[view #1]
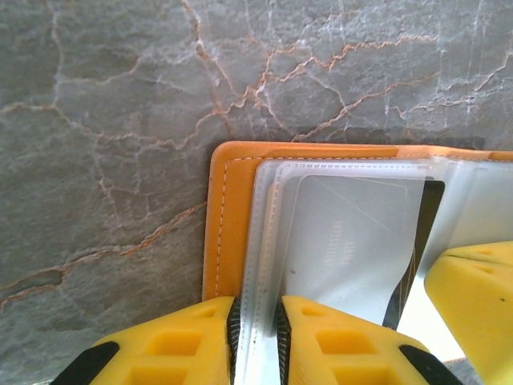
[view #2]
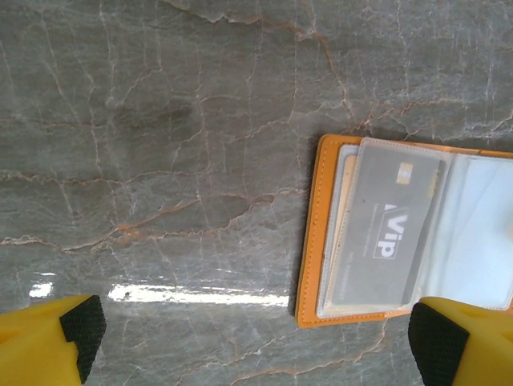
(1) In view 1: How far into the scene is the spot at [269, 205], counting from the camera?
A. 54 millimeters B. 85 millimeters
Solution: B
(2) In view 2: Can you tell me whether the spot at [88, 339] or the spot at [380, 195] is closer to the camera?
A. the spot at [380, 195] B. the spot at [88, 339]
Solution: B
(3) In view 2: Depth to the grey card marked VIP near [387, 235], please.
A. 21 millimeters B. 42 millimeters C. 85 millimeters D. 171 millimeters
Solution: D
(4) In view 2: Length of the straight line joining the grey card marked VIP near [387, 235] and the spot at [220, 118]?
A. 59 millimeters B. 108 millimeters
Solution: B
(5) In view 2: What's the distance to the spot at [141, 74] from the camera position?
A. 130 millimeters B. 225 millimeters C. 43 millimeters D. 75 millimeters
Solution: A
